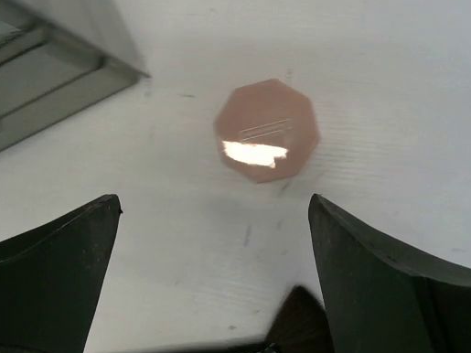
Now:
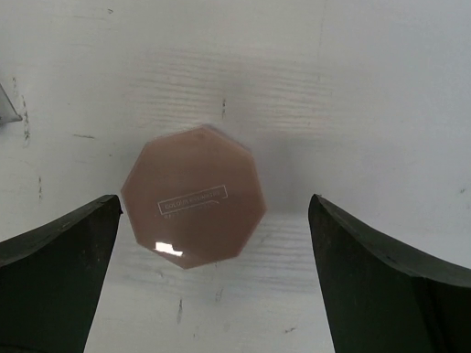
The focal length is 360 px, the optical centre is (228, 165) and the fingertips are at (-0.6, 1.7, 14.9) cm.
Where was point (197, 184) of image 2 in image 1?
[269, 118]
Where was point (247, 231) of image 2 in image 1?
[306, 155]
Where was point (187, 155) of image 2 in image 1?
[263, 96]
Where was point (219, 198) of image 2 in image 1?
[285, 129]
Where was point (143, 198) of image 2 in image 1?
[229, 128]
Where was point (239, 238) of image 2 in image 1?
[299, 160]
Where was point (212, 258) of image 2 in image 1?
[278, 175]
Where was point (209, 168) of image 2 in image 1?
[278, 106]
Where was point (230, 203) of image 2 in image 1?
[292, 133]
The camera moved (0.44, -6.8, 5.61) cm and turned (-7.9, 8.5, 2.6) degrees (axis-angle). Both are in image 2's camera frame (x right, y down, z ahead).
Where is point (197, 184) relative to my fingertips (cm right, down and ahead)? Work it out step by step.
In image 1: (269, 118)
Lens distortion: small
Without the rotation = (269, 118) rotated by (7.9, -8.5, -2.6) degrees = (212, 66)
Parallax in y = 66 − 184 = -118 px
Pixels from centre = 66 − 165 = -99 px
Depth = (focal length × move down − pixels from centre × move ahead) ÷ parallax = (360 × (-6.8) − (-99) × 5.61) ÷ (-118) = (-2448 − (-555.39)) ÷ (-118) = -1892.61 ÷ (-118) = 16.0 cm
Right of the camera = (x − centre x) × depth ÷ focal length = (197 − 228) × 16.0 ÷ 360 = -1.4 cm
Down from the camera = (y − centre y) × depth ÷ focal length = (184 − 165) × 16.0 ÷ 360 = 0.8 cm
Offset = (right, down, depth) − fingertips = (-1.4, 0.8, 16.0) − (-0.6, 1.7, 14.9) = (-0.8, -0.9, 1.1) cm
Would closing now pinch that exact spot? maybe
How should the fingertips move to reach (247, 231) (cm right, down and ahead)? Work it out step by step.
In image 1: (306, 155)
Lens distortion: small
Without the rotation = (306, 155) rotated by (7.9, -8.5, -2.6) degrees = (250, 103)
Parallax in y = 103 − 231 = -128 px
Pixels from centre = 103 − 165 = -62 px
Depth = (focal length × move down − pixels from centre × move ahead) ÷ parallax = (360 × (-6.8) − (-62) × 5.61) ÷ (-128) = (-2448 − (-347.82)) ÷ (-128) = -2100.18 ÷ (-128) = 16.4 cm
Right of the camera = (x − centre x) × depth ÷ focal length = (247 − 228) × 16.4 ÷ 360 = 0.9 cm
Down from the camera = (y − centre y) × depth ÷ focal length = (231 − 165) × 16.4 ÷ 360 = 3.0 cm
Offset = (right, down, depth) − fingertips = (0.9, 3.0, 16.4) − (-0.6, 1.7, 14.9) = (1.5, 1.3, 1.5) cm
Would closing now pinch that exact spot? no
